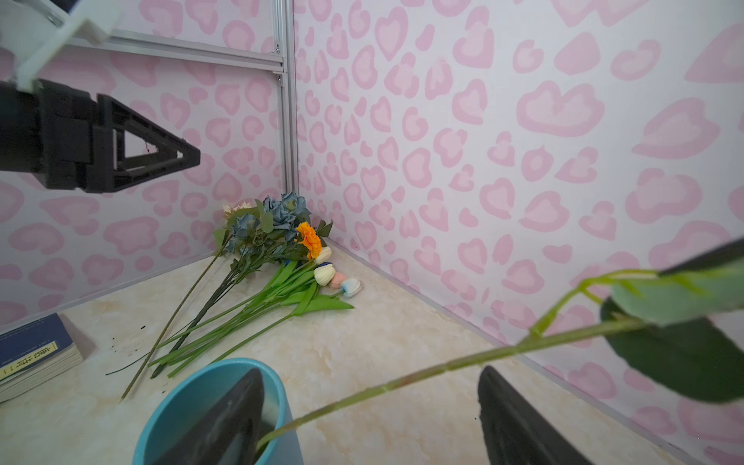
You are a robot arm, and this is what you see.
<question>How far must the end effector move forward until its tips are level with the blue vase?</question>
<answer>About 4.5cm</answer>
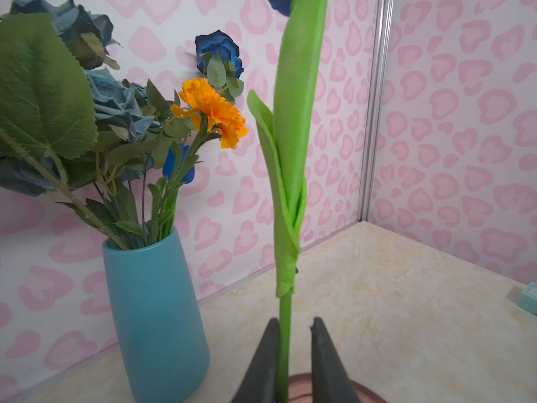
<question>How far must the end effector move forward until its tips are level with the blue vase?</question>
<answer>About 11.3cm</answer>
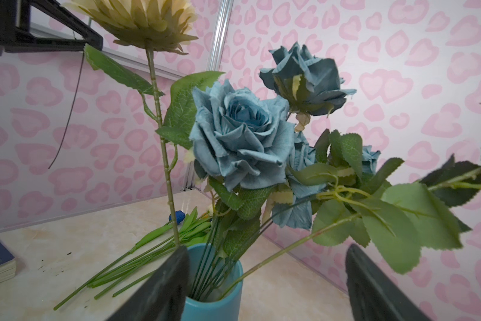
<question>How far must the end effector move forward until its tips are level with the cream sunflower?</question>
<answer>About 14.2cm</answer>
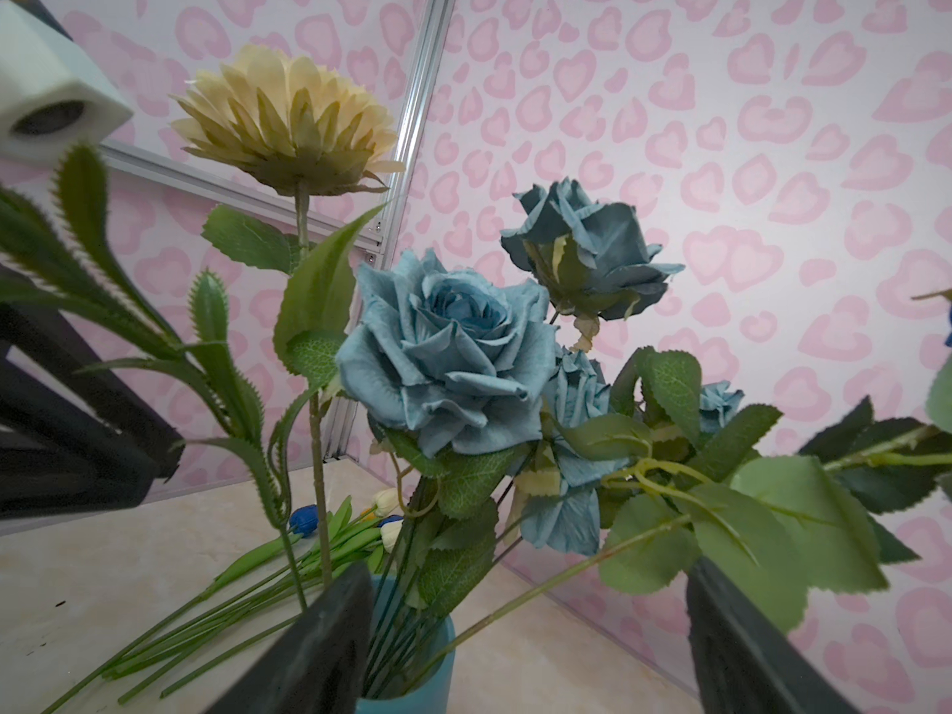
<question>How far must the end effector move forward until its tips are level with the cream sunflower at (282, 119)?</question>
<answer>About 15.1cm</answer>
